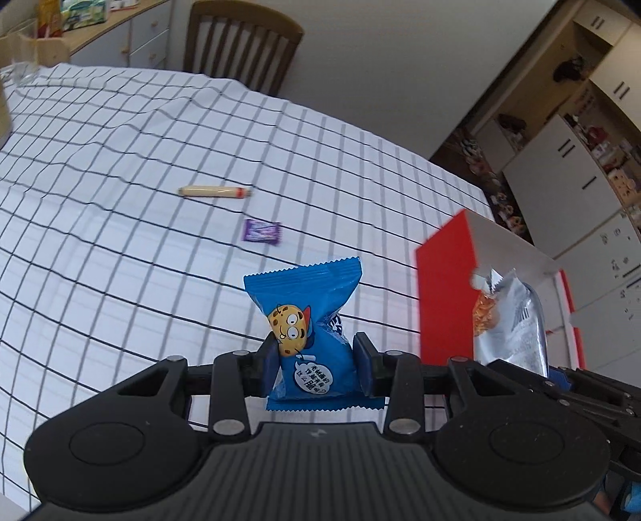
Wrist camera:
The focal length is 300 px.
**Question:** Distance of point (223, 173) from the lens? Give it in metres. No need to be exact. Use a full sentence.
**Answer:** The z-distance from the camera to point (223, 173) is 0.37 m.

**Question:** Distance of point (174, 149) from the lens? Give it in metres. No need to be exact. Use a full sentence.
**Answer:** The z-distance from the camera to point (174, 149) is 0.36 m.

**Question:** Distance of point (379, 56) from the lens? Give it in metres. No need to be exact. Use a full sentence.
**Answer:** The z-distance from the camera to point (379, 56) is 0.93 m.

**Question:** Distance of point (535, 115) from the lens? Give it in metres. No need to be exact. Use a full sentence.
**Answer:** The z-distance from the camera to point (535, 115) is 2.10 m.

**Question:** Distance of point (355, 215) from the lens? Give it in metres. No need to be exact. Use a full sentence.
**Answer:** The z-distance from the camera to point (355, 215) is 0.42 m.

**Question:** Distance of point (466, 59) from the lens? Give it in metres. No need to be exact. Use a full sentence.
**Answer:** The z-distance from the camera to point (466, 59) is 0.87 m.

